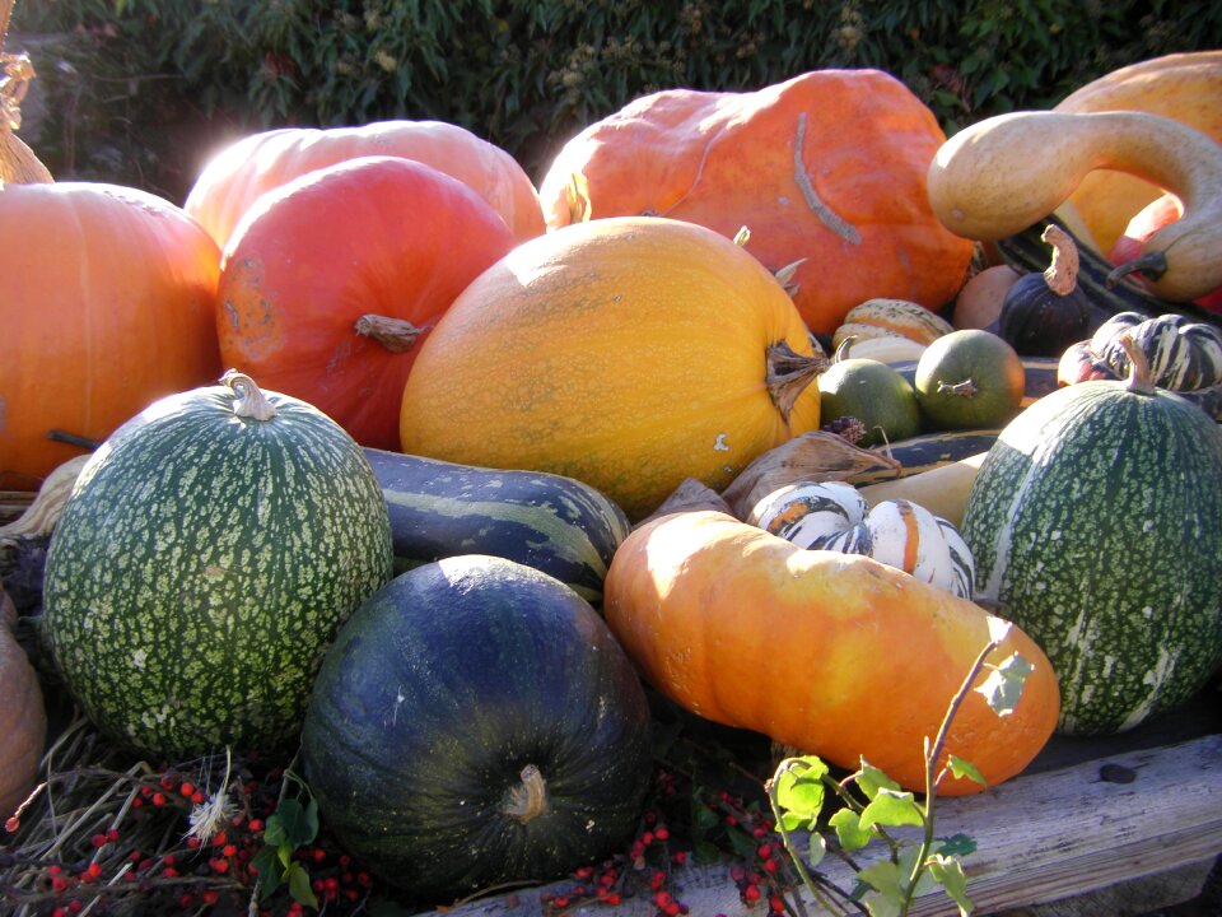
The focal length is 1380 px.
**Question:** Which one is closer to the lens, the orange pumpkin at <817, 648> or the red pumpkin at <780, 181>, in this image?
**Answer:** the orange pumpkin

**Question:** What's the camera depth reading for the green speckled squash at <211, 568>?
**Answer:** approx. 74.4 centimetres

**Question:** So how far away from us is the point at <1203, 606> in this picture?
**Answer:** approx. 79.8 centimetres

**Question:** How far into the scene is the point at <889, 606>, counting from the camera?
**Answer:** approx. 72.5 centimetres

